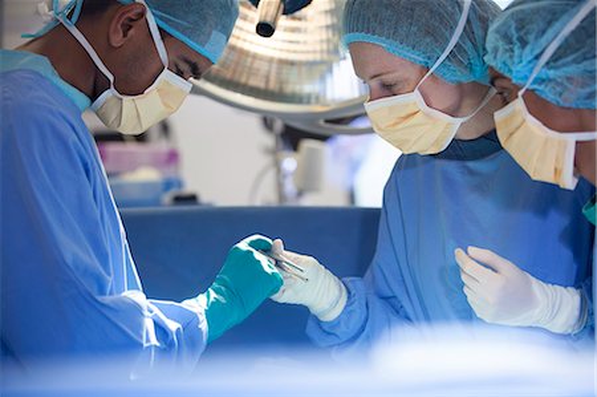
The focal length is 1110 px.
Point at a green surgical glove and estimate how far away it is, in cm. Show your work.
Location: (240, 286)
Edge pixels: (207, 340), (269, 239)
Span in the image = √((269 − 207)² + (340 − 239)²) = 119 px
True span ≈ 20.8 cm
Depth = focal length × true span ÷ span in the image = 1110 × 20.8 ÷ 119 = 194.0 cm
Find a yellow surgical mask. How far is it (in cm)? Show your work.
Location: (415, 122)
Edge pixels: (370, 120), (470, 118)
Span in the image = √((470 − 370)² + (120 − 118)²) = 100 px
True span ≈ 17.9 cm
Depth = focal length × true span ÷ span in the image = 1110 × 17.9 ÷ 100 = 198.7 cm
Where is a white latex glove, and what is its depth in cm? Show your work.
Location: (518, 295)
Edge pixels: (457, 260), (584, 324)
Span in the image = √((584 − 457)² + (324 − 260)²) = 142 px
True span ≈ 23.7 cm
Depth = focal length × true span ÷ span in the image = 1110 × 23.7 ÷ 142 = 185.3 cm
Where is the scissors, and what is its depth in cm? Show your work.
Location: (285, 264)
Edge pixels: (259, 250), (308, 279)
Span in the image = √((308 − 259)² + (279 − 250)²) = 57 px
True span ≈ 10.6 cm
Depth = focal length × true span ÷ span in the image = 1110 × 10.6 ÷ 57 = 206.4 cm
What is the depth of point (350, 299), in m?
2.142
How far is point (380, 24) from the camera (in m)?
1.962
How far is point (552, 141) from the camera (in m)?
1.703
